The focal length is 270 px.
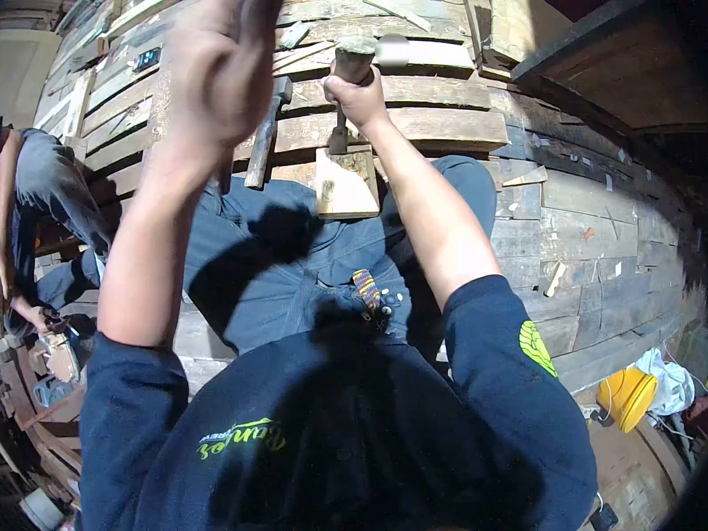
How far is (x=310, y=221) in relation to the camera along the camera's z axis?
0.506 metres

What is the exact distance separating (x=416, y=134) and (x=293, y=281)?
379 mm

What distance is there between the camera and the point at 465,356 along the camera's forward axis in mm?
231

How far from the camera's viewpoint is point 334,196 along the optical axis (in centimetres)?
46.4

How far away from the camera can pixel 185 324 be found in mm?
625

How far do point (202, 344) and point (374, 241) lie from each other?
52.6 cm

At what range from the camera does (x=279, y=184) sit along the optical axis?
0.509m

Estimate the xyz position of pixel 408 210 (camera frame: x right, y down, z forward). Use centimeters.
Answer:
(6.6, -6.5, 31.7)

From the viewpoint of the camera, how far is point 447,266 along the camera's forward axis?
11.18 inches

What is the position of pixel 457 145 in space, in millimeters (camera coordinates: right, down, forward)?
(235, -264, 531)

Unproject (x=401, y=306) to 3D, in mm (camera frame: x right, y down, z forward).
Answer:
(78, 66, 435)

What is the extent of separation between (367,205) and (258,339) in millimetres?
292

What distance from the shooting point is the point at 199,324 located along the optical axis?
2.018ft

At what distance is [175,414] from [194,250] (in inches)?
10.65

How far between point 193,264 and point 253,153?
0.232 meters

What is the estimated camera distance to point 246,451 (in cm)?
14.6

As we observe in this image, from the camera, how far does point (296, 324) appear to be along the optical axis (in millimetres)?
429
